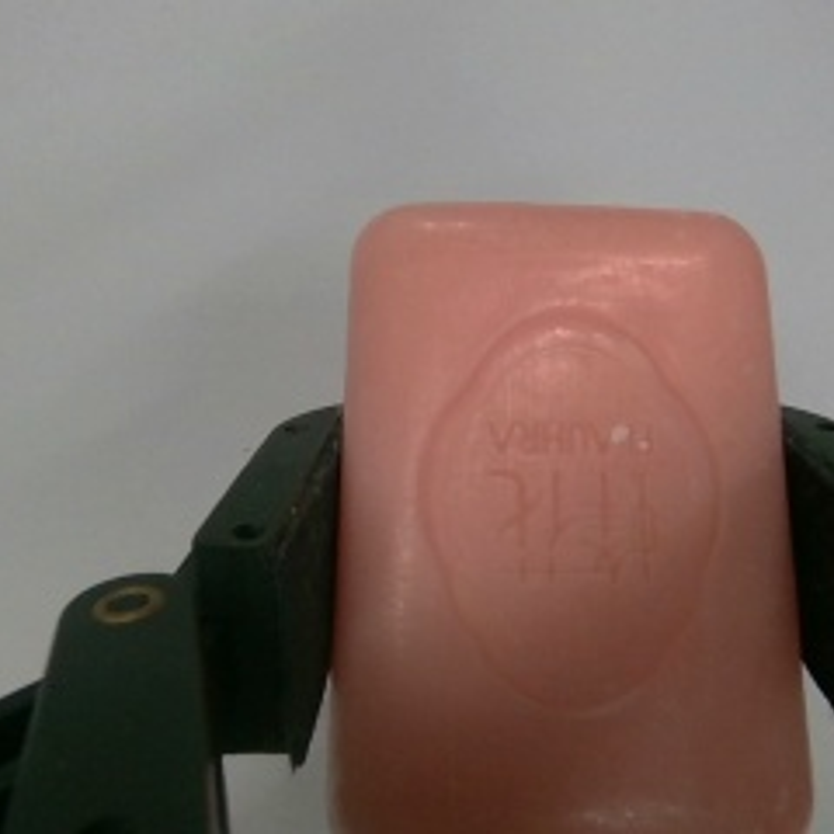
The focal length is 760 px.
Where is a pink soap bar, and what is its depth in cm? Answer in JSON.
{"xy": [568, 644], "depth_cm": 7.3}
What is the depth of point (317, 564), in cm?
7.6
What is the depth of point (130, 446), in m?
0.153
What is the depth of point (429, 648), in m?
0.073
